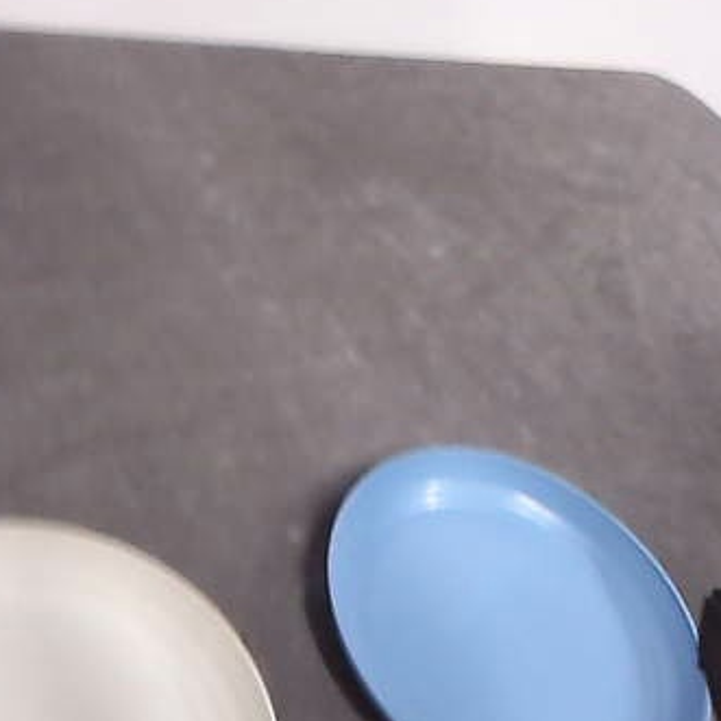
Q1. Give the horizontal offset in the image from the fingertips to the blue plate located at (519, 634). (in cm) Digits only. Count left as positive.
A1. -8.8

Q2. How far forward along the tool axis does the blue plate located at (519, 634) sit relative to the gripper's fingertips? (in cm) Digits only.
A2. 31.1

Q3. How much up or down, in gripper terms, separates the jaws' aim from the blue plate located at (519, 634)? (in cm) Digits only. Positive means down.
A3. +21.5

